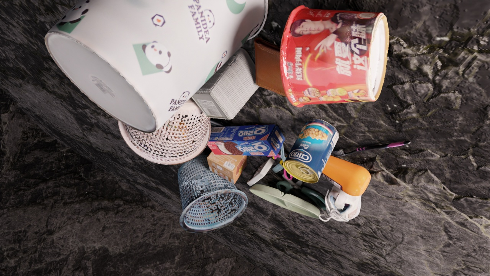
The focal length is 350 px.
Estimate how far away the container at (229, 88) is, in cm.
68.5
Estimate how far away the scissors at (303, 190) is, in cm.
104.3
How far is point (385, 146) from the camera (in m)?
0.679
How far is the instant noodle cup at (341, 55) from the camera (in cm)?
46.3
